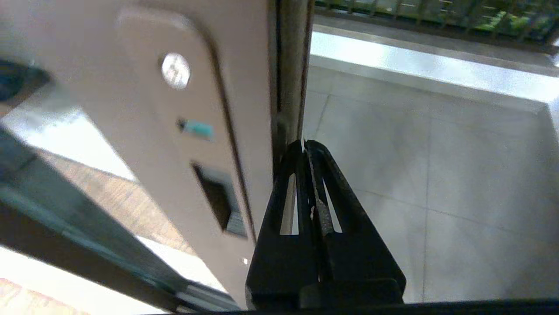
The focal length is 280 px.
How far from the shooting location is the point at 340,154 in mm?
1457

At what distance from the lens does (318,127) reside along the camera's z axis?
1.55 metres

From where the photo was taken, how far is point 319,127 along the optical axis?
1548 mm

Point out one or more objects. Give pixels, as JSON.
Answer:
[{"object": "slot handle", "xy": [216, 201]}]
